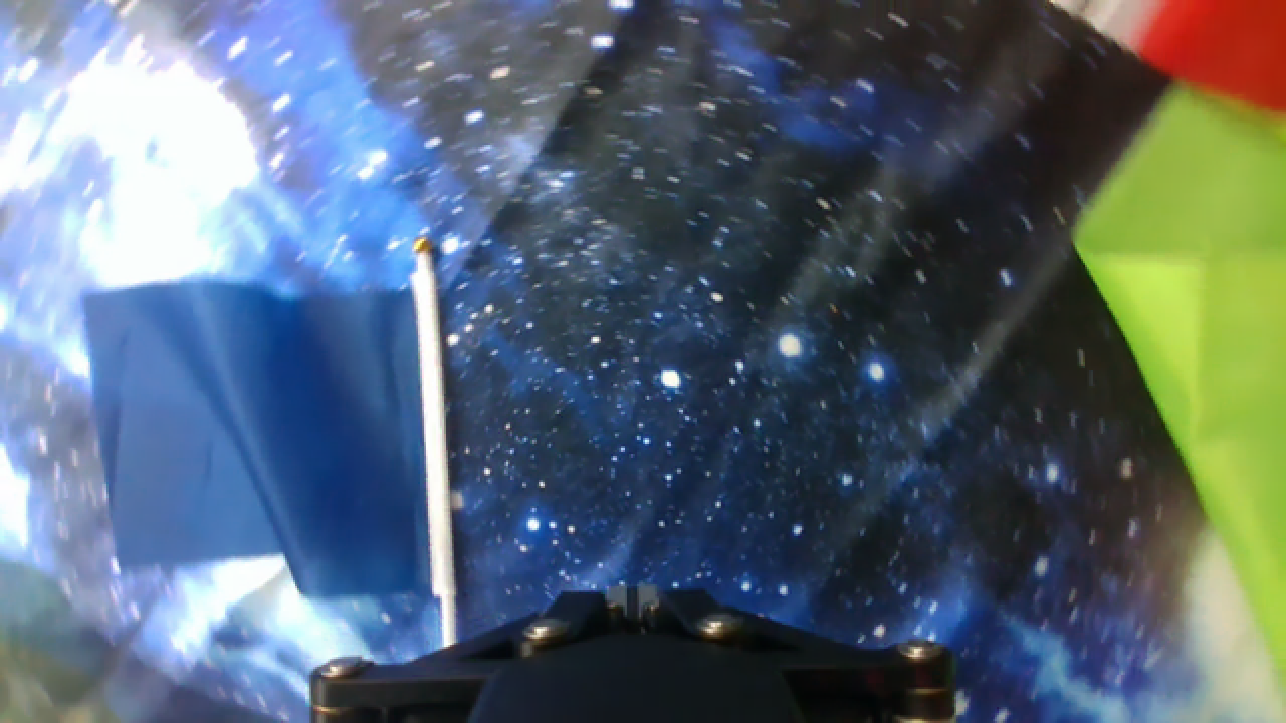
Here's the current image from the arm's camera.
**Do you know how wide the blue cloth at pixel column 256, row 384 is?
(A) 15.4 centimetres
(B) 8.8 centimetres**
(A)

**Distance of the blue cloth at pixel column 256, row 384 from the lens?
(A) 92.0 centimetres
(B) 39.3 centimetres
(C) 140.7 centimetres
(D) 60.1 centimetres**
(B)

